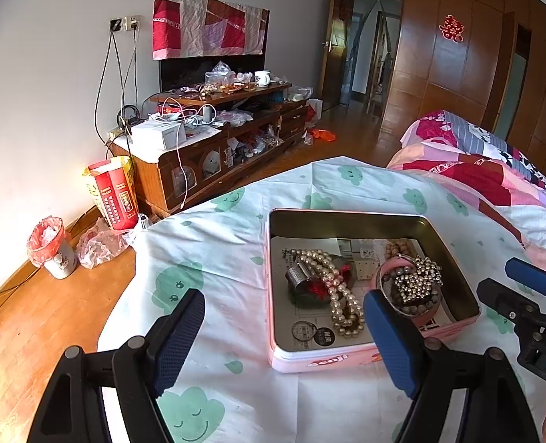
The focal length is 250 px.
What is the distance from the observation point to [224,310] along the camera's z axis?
0.655 ft

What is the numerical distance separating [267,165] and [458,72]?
7.880 ft

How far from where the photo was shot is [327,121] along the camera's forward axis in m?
2.728

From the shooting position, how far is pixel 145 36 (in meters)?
0.876

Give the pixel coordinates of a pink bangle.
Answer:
[429, 312]

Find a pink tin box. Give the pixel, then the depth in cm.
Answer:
[312, 362], 15.0 cm

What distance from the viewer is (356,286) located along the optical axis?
0.234 meters

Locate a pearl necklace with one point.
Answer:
(336,291)

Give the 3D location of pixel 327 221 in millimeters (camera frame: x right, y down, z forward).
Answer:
(59, 0, 265)

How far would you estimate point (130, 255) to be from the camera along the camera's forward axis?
98.4 cm

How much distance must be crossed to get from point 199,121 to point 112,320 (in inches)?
42.84

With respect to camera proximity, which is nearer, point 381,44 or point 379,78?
point 381,44

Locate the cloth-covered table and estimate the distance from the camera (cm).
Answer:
(217, 239), 26.2 cm

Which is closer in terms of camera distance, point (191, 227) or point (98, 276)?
point (191, 227)

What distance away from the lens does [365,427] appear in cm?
12.7

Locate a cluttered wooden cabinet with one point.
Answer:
[217,139]

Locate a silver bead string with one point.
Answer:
(414, 284)

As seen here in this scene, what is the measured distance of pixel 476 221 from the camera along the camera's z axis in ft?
1.066

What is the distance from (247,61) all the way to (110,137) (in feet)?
3.341

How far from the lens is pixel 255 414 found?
132 mm

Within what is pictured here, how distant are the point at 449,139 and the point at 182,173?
1.305 meters

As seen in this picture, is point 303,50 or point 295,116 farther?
point 303,50

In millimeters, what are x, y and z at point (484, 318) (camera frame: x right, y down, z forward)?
(247, 113, 191)
